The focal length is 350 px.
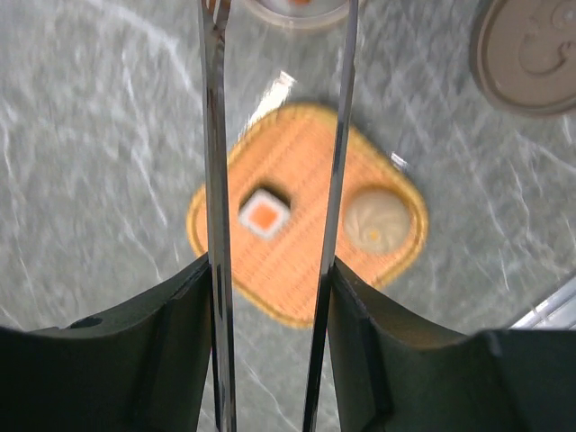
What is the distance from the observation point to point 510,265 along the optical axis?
0.355 metres

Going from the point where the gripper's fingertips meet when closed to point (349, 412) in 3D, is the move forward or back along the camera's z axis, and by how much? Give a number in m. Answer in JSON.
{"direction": "back", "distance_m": 0.059}

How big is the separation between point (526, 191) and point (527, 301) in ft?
0.410

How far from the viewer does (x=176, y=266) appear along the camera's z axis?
397mm

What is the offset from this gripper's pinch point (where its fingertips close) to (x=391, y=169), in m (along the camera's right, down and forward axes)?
(0.097, -0.060, 0.155)

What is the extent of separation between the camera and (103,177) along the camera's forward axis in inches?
14.34

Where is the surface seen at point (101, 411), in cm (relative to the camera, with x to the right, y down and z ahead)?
(-3.2, 3.4, 6.0)

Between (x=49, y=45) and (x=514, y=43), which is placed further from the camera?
(x=49, y=45)

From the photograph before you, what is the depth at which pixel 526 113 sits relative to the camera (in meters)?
0.291

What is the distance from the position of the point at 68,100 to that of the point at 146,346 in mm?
351

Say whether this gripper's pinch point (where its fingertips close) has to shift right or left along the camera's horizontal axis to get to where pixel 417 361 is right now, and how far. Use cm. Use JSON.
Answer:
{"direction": "right", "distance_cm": 2.3}

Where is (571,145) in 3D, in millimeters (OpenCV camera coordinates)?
(250, -64, 305)

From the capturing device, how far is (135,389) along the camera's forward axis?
0.067 metres

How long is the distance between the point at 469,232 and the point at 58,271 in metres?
0.461

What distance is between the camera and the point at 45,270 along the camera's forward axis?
419 mm

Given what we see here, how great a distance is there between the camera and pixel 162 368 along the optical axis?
3.18 inches

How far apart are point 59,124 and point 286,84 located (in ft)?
0.755

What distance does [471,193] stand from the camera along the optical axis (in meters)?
0.330

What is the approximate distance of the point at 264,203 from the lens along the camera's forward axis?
0.323 meters

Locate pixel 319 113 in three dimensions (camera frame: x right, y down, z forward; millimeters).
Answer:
(27, -87, 292)

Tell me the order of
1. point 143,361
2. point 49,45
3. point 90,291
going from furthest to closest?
point 90,291, point 49,45, point 143,361

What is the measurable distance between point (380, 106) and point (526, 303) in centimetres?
26.2

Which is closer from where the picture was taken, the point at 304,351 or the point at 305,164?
the point at 305,164

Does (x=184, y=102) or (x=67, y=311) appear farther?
(x=67, y=311)

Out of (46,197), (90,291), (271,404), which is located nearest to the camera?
(46,197)

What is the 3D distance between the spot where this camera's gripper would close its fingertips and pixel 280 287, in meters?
0.233

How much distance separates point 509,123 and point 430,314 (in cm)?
20.9
